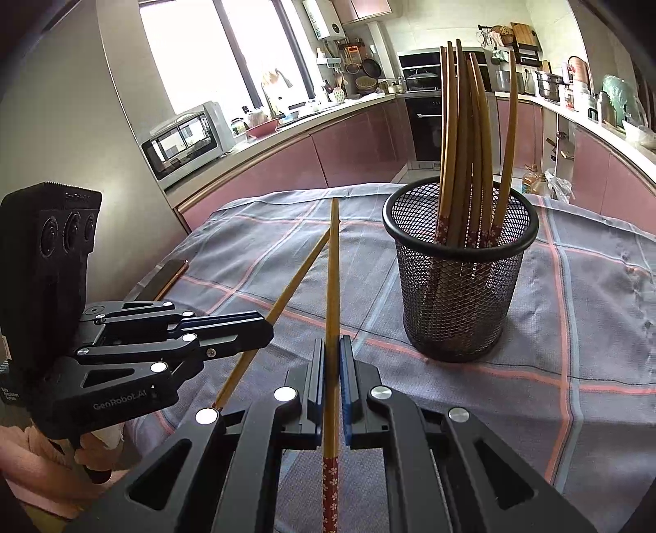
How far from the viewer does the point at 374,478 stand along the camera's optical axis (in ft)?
0.372

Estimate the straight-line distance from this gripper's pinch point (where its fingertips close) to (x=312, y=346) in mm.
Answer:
75

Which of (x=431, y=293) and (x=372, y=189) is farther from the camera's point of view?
(x=372, y=189)

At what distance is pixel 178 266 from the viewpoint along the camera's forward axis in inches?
14.73

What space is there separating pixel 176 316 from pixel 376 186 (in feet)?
1.065

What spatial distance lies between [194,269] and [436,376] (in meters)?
0.367

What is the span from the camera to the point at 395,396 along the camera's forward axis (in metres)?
0.077

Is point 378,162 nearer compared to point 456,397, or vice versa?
point 456,397

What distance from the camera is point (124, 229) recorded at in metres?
0.444

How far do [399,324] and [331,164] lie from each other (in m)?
1.214

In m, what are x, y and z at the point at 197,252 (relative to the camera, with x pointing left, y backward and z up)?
(0.234, -0.401, 0.055)

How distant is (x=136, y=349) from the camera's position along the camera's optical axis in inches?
3.53

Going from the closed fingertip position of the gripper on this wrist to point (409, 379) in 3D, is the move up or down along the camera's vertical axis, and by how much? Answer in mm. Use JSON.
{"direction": "down", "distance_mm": 29}

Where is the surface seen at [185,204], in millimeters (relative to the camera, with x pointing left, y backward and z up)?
(436, -646, 241)

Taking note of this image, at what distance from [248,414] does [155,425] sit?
19.9 cm

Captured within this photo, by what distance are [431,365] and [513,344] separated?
6.5 centimetres

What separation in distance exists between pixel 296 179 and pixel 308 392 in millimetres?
1071

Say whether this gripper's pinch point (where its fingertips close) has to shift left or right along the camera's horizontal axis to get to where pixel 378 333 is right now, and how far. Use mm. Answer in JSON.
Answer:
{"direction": "right", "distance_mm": 37}

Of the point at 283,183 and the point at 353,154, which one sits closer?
the point at 283,183

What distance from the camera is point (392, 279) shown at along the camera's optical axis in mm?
230

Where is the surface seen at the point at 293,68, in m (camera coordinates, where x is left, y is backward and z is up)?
(0.327, -1.655, 1.971)

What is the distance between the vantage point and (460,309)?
0.122m

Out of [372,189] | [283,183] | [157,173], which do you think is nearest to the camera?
[372,189]

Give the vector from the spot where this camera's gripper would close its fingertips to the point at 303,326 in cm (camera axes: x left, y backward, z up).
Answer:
(2.4, -9.0, -0.1)

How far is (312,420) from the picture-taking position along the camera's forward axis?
0.072 metres

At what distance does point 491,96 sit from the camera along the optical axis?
4.210 feet

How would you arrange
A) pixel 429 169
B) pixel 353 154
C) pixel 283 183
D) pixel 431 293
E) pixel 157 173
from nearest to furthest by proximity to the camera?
pixel 431 293, pixel 157 173, pixel 283 183, pixel 353 154, pixel 429 169
